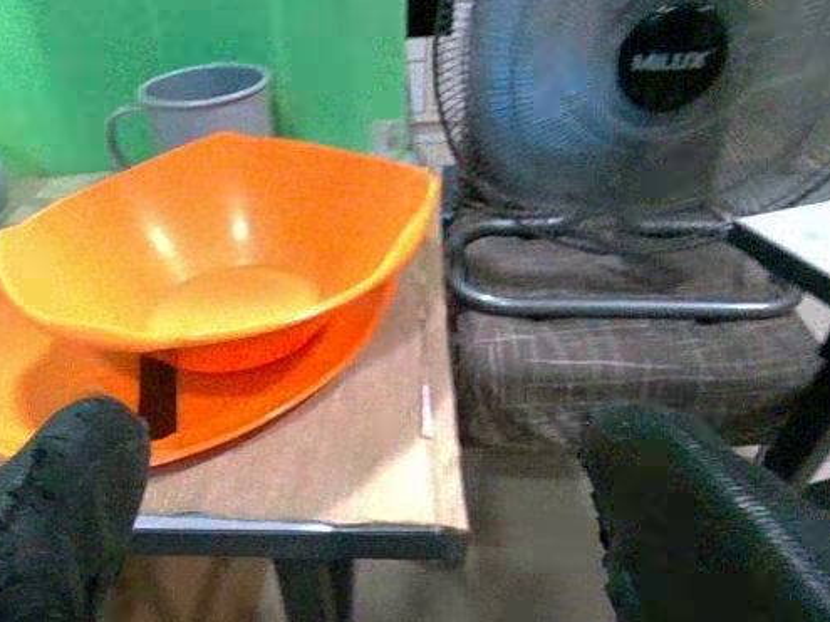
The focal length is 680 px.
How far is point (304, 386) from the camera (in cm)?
28.2
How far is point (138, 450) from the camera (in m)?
0.094
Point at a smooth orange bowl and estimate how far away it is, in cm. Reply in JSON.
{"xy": [212, 255], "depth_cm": 36.2}
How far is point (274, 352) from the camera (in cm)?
27.2
